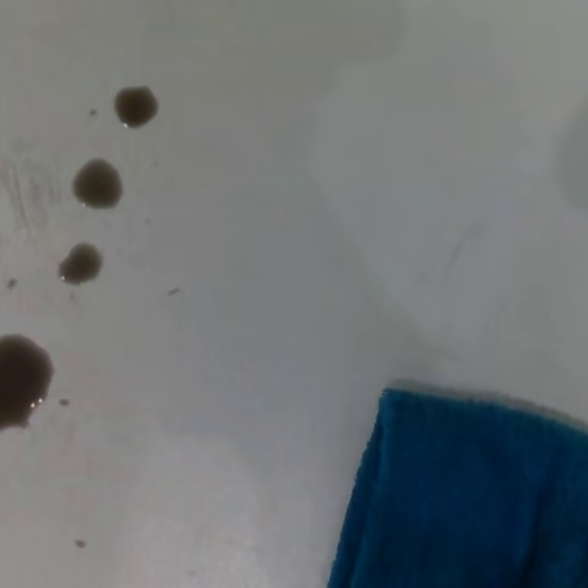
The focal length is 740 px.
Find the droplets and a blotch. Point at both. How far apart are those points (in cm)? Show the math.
Droplets: pixel (98, 184), depth ≈ 21.8 cm
Blotch: pixel (3, 381), depth ≈ 21.1 cm
Difference across the image ≈ 6.2 cm
Depth difference = 21.8 - 21.1 = 0.7 cm
Total distance = √(difference across the image² + depth difference²) = √(6.2² + 0.7²) = 6.2 cm
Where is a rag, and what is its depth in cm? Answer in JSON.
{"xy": [510, 502], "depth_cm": 19.8}
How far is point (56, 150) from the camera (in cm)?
21.9
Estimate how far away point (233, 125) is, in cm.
21.8
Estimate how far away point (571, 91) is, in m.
0.214
